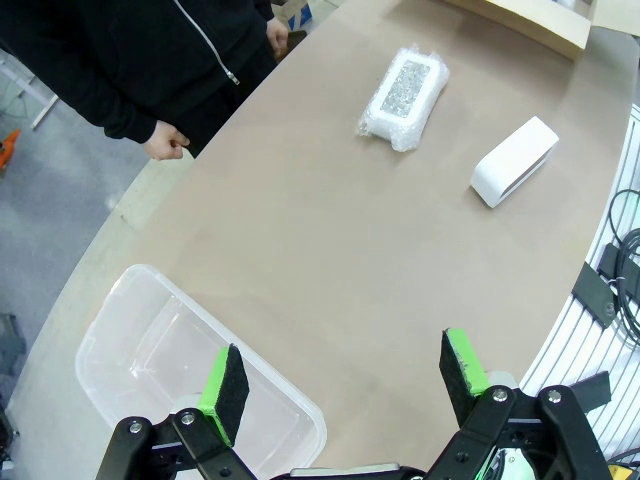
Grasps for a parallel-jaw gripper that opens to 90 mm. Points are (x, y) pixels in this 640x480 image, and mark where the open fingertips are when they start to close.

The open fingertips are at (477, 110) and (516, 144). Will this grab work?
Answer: No

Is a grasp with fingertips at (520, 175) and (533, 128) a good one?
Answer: No

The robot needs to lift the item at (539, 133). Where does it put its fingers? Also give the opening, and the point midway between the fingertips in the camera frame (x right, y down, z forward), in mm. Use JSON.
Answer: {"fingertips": [[491, 140], [538, 182]], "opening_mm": 87, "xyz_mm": [265, -112, 428]}

